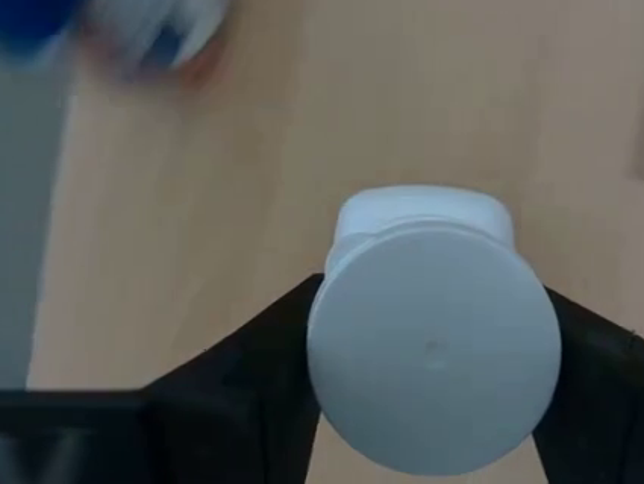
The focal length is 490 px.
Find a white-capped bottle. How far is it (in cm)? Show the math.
Position in the image: (432, 331)
Edge pixels: (308, 330), (558, 330)
Size in the image = 558 - 308 = 250 px
Physical size ≈ 3.9 cm
Depth = focal length × physical size / size in the image = 490 × 3.9 / 250 = 7.6 cm
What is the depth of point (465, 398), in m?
0.08
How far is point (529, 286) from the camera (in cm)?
7.6
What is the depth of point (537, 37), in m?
0.30
